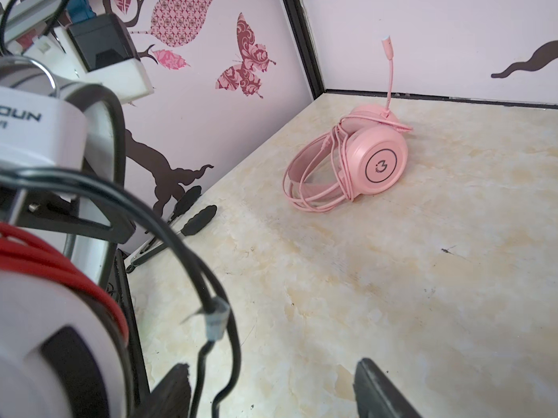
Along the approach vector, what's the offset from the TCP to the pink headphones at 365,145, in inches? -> Close to 12.9 in.
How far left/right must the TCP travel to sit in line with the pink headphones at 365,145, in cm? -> About 14.2 cm to the right, I think.
